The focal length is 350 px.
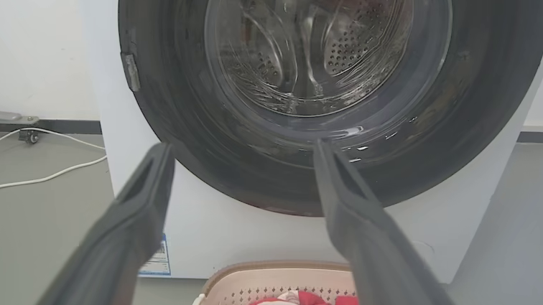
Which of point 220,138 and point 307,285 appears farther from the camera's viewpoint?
point 307,285

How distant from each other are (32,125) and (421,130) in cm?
117.6

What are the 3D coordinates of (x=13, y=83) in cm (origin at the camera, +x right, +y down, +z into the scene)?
(-82.0, -21.7, 106.1)

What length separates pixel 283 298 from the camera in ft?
1.90

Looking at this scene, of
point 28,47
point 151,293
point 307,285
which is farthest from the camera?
point 28,47

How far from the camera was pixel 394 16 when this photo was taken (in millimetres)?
463

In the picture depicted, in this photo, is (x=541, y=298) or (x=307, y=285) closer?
(x=307, y=285)

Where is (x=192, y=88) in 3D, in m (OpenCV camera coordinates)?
(-0.102, -0.082, 0.445)

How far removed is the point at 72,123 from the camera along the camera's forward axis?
114.6 cm

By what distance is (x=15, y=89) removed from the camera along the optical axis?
1.07m

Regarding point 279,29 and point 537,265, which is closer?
point 279,29

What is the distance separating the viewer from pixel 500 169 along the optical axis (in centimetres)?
54.7

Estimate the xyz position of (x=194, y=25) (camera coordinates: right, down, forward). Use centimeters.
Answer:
(-9.6, -15.7, 42.1)

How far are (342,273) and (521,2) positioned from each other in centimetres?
43.5

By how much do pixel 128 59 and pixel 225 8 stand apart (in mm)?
139

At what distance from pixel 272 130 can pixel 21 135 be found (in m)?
1.00

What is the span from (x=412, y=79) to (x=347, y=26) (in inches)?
4.64

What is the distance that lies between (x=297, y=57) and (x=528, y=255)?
28.25 inches

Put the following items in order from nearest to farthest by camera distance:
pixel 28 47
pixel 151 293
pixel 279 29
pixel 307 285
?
pixel 279 29 < pixel 307 285 < pixel 151 293 < pixel 28 47

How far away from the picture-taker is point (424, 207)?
58.7 centimetres

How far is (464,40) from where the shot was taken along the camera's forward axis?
41.4cm

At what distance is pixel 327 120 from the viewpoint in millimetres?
541

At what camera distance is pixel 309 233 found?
611mm
